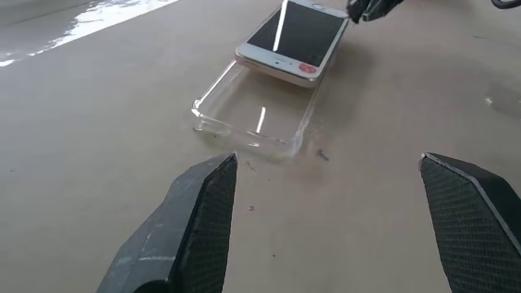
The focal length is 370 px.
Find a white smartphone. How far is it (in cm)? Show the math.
Location: (292, 47)
Endpoints: (260, 26), (333, 52)
Apparent span = sqrt((333 - 260)^2 + (52 - 26)^2) = 77 px
Physical span ≈ 5.5 cm
Depth = focal length * physical span / apparent span = 370 * 5.5 / 77 = 26.4 cm
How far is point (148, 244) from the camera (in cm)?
6.3
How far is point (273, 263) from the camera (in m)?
0.138
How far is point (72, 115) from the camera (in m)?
0.173
